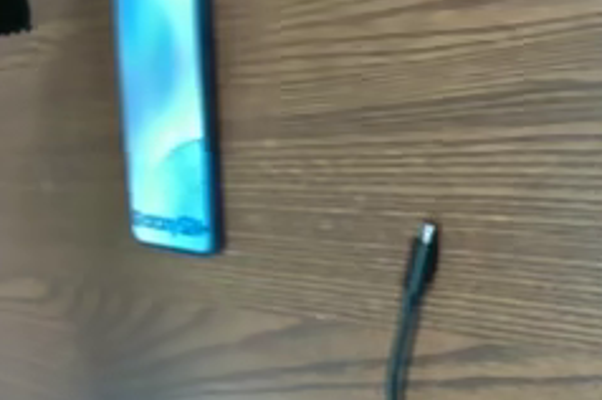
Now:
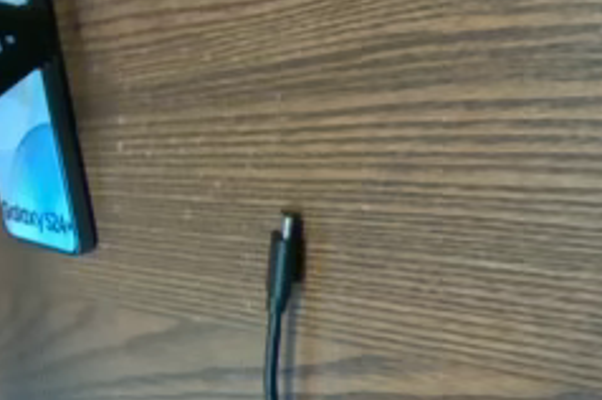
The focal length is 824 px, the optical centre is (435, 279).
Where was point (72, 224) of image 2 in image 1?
[207, 228]
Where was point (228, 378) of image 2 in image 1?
[344, 369]
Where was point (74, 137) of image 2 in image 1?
[217, 157]
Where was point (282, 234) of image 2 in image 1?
[422, 239]
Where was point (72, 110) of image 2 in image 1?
[218, 132]
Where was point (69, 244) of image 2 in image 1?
[201, 245]
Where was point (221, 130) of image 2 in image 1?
[371, 153]
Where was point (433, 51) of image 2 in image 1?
[577, 95]
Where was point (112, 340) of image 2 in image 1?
[227, 338]
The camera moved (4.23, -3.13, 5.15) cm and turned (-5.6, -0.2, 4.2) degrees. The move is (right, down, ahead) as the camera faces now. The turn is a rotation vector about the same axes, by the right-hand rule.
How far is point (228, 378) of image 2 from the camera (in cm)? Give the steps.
Match in image 1: (344, 369)
Lens distortion: small
Corrected for the turn = (344, 369) rotated by (5.6, 0.2, -4.2) degrees = (351, 294)
Shift in x = 351 − 228 = 123 px
Pixels from centre = 351 − 435 = -84 px
Depth = (focal length × move right − pixels from centre × move ahead) / shift = (824 × 4.23 − (-84) × 5.15) / 123 = (3485.52 − (-432.6)) / 123 = 3918.12 / 123 = 31.9 cm
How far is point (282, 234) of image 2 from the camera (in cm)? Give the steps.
Match in image 1: (422, 239)
Lens distortion: small
Corrected for the turn = (422, 239) rotated by (5.6, 0.2, -4.2) degrees = (419, 159)
Shift in x = 419 − 282 = 137 px
Pixels from centre = 419 − 435 = -16 px
Depth = (focal length × move right − pixels from centre × move ahead) / shift = (824 × 4.23 − (-16) × 5.15) / 137 = (3485.52 − (-82.4)) / 137 = 3567.92 / 137 = 26.0 cm
